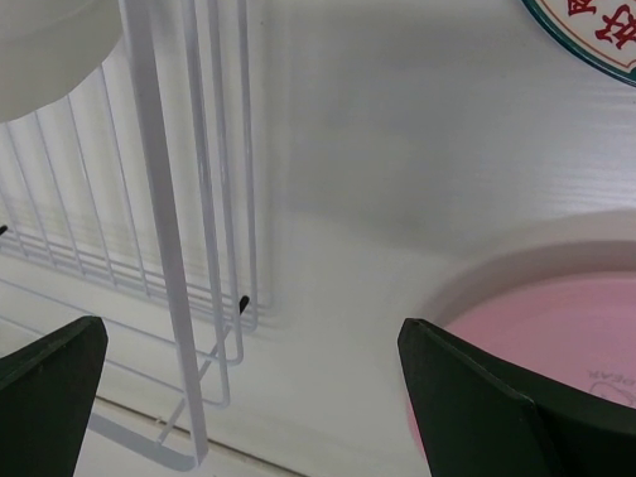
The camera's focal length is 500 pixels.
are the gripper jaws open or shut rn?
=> open, nothing held
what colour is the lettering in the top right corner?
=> The lettering is red.
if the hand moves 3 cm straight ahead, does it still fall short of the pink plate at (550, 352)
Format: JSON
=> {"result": true}
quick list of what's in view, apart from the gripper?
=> white wire rack, pink plate, teal-rimmed plate, white rounded object
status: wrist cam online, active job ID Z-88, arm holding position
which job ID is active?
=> The active job ID is Z-88.
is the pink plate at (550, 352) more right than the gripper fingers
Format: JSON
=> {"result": true}
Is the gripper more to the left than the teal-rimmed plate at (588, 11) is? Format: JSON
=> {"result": true}
